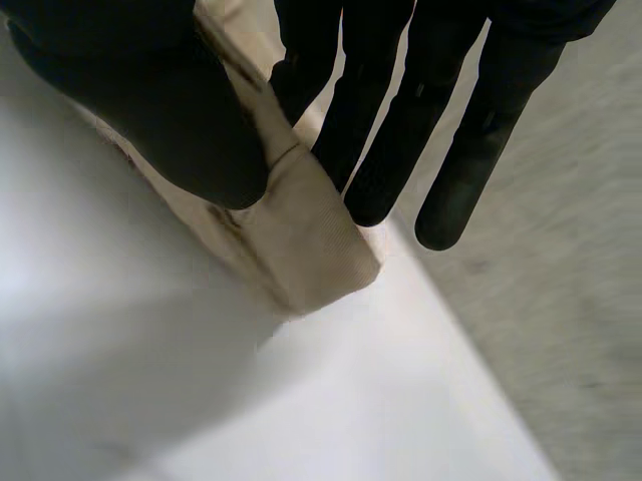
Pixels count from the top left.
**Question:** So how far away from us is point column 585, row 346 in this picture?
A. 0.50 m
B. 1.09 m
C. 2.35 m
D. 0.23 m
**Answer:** A

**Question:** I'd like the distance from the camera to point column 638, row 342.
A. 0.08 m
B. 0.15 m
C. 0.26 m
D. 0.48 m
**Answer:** D

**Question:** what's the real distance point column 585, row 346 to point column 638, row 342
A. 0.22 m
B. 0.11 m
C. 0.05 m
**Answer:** C

